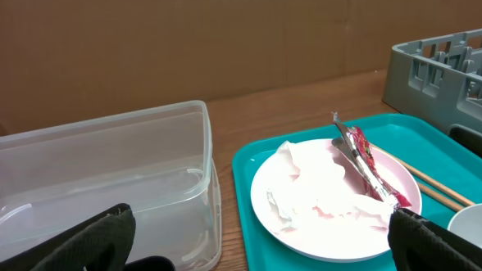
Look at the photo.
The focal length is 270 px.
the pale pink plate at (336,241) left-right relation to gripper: Right.
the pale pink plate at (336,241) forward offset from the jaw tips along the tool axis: 0.110 m.
